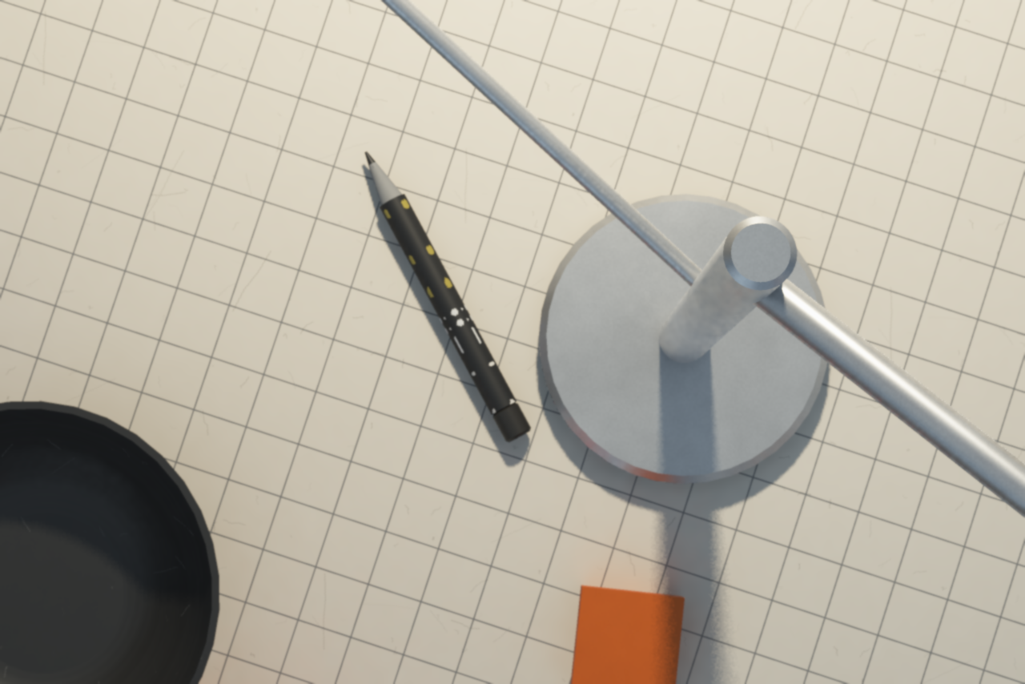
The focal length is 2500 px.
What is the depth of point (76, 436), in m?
0.970
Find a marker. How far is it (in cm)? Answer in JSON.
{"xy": [448, 306], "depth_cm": 99.0}
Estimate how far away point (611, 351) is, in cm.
98.6
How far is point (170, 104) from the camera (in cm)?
100.7
